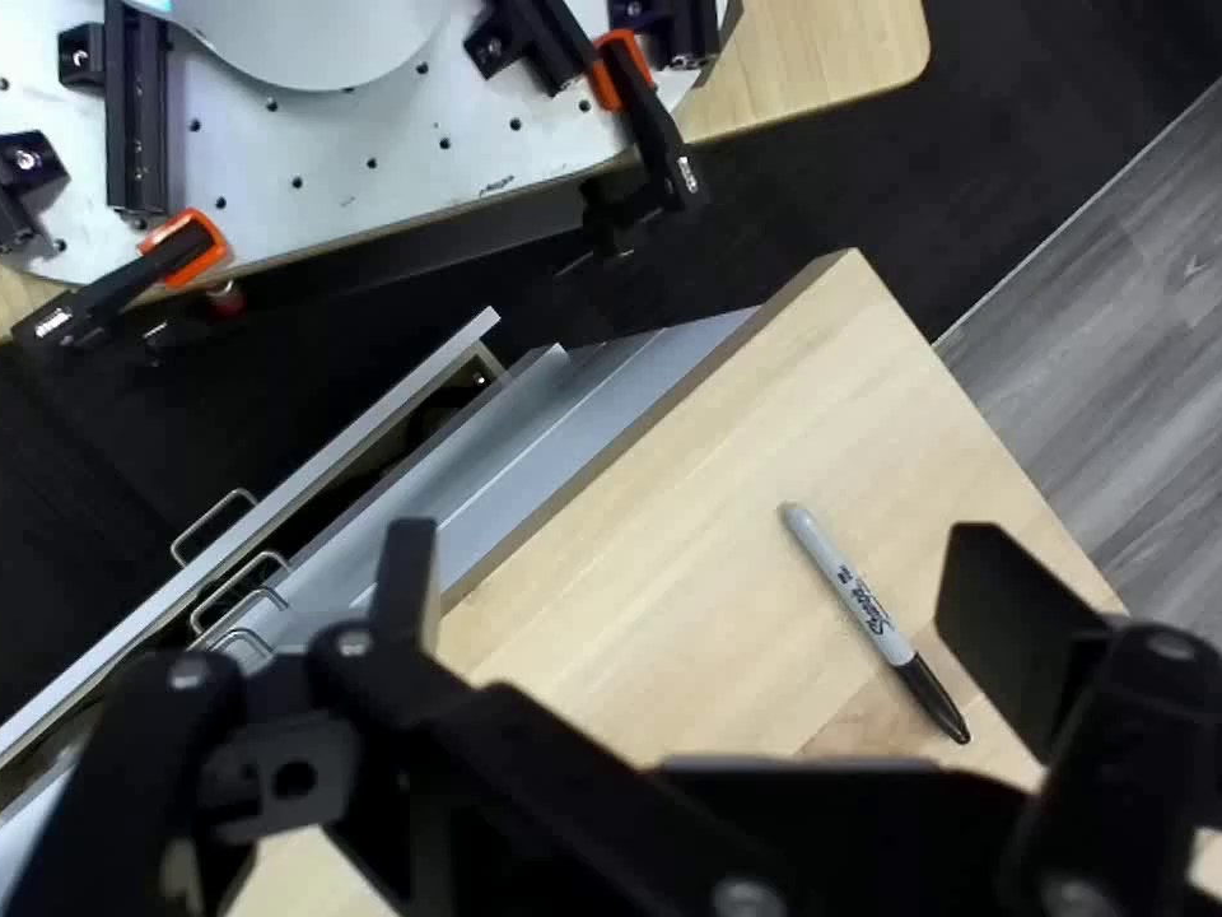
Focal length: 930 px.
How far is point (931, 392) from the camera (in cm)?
41.4
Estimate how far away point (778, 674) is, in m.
0.409
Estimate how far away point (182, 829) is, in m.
0.086
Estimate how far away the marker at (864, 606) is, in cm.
43.4
